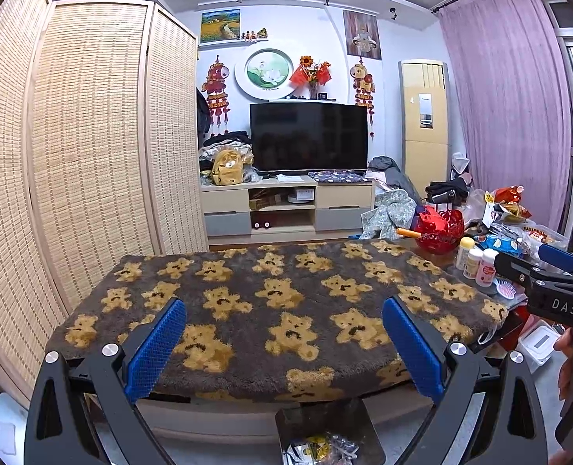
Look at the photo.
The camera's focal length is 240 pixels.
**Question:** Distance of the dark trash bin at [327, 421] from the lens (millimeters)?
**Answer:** 486 mm

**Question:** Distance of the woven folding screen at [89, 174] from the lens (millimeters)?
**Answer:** 615 mm

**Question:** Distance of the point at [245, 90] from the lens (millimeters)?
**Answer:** 1973 mm

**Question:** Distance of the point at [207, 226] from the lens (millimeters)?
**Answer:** 1837 mm

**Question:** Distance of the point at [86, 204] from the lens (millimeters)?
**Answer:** 629 mm

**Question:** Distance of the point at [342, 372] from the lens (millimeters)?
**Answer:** 355 mm

